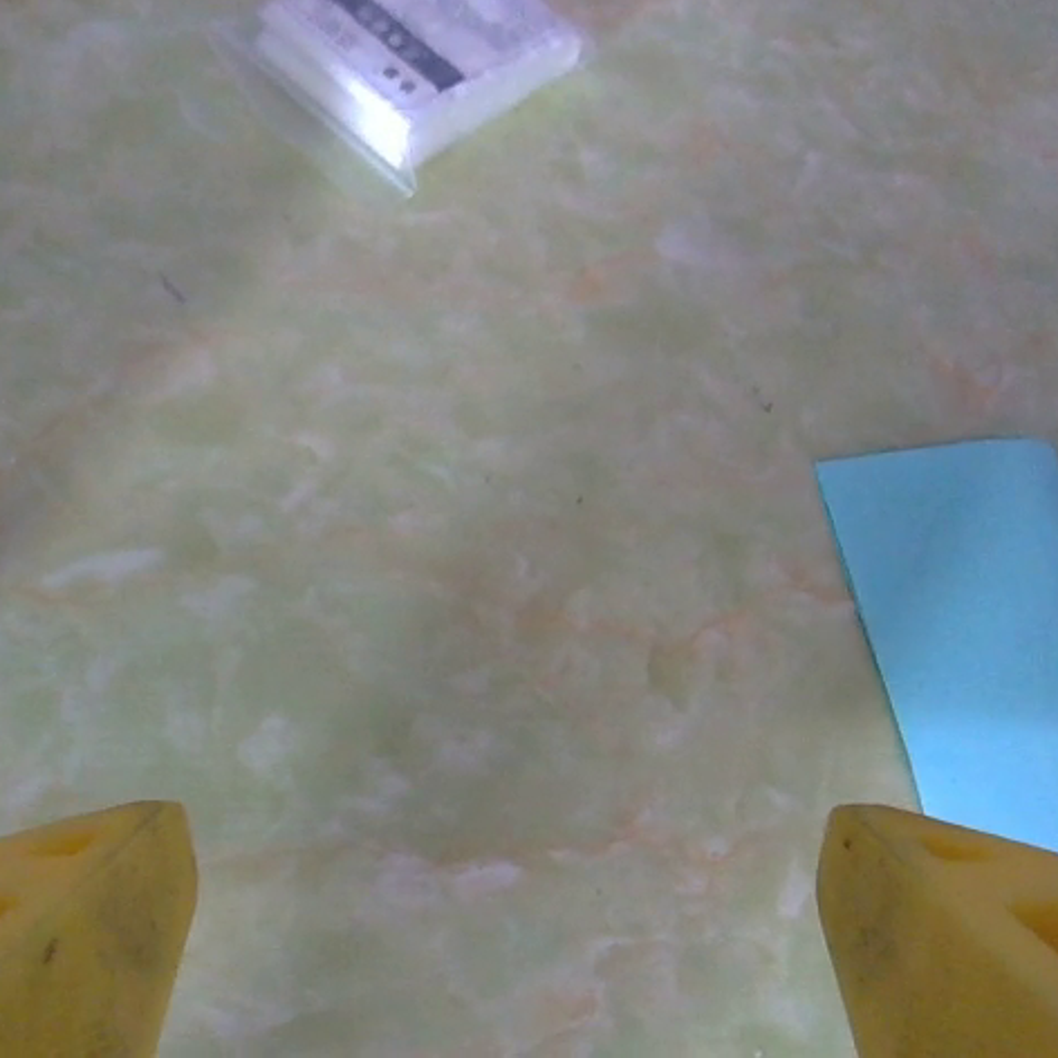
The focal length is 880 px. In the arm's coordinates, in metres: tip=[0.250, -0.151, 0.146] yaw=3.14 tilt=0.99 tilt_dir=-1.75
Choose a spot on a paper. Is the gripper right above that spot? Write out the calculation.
Paper: at (1041, 731)
Going straight down, the gripper lands at: (367, 877)
Gap right in the picture: about 0.203 m
Gap up in the picture: about 0.046 m
Picture right, in the arm's axes = (cos(yaw), sin(yaw)) = (cos(3.14), sin(3.14)) = (-1.000, 0.002)
Picture up, in the arm's axes = (-sin(yaw), cos(yaw)) = (-0.002, -1.000)
Move = gap right * picture right + gap up * picture up = 0.203 * (-1.000, 0.002) + 0.046 * (-0.002, -1.000) = (-0.203, -0.046) m
New position = tip + move = (0.250, -0.151) + (-0.203, -0.046) = (0.047, -0.197) m
Length of the move = sqrt((-0.203)^2 + (-0.046)^2) = 0.208 m
Lined up (within 0.02 m)? 0.208 >= 0.02, so no
